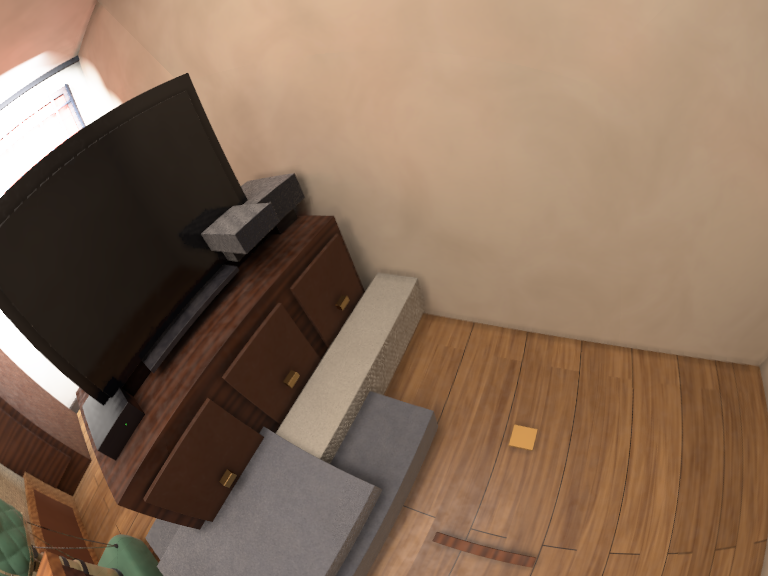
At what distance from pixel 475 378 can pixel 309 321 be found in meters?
0.760

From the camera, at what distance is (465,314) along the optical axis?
1.465 meters

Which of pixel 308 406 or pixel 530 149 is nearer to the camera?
pixel 530 149

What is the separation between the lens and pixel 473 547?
2.419 ft

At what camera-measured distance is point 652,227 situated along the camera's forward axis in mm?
710

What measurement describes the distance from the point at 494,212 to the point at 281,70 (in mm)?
963

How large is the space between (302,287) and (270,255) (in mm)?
206

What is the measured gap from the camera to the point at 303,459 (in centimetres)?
89.5

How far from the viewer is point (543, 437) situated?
0.977 m

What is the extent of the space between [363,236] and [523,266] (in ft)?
2.361

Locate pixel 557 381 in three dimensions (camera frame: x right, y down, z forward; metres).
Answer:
(0.756, 0.407, 1.123)

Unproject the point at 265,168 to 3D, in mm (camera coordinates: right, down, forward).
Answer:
(-579, -584, 1318)

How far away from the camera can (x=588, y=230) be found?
2.810 feet

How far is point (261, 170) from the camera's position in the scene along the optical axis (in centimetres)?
134.0

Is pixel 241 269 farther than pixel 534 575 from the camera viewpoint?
Yes

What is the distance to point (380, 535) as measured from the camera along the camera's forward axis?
0.778m

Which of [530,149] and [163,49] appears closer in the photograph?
[530,149]

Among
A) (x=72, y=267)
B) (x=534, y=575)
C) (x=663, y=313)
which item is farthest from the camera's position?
(x=663, y=313)

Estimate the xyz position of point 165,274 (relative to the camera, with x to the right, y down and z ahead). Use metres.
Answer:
(-0.750, -0.046, 0.848)

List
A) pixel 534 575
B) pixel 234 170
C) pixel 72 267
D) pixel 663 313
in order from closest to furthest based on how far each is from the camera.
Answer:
pixel 72 267 → pixel 534 575 → pixel 663 313 → pixel 234 170

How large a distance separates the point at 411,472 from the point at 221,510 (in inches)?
28.48

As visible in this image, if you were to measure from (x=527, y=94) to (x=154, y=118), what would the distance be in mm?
1160

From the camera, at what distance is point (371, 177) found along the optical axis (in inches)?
44.07
